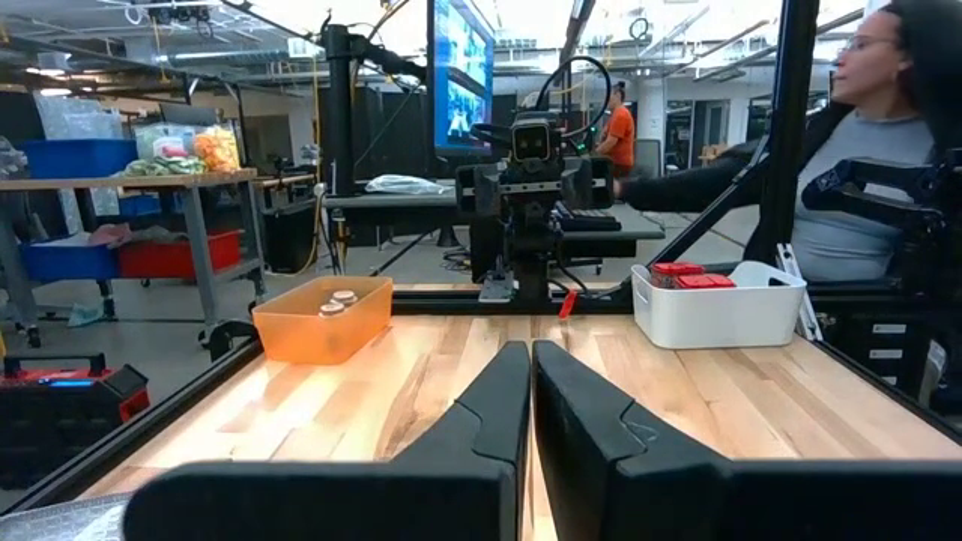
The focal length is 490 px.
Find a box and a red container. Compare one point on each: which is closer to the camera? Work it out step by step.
Box: pixel (305, 338), depth ≈ 61.3 cm
Red container: pixel (152, 260), depth ≈ 311.9 cm
Comparison: 61.3 < 311.9
Closer to the camera: box
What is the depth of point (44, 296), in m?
3.812
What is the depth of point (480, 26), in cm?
137.1
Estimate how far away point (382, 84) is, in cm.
137.9
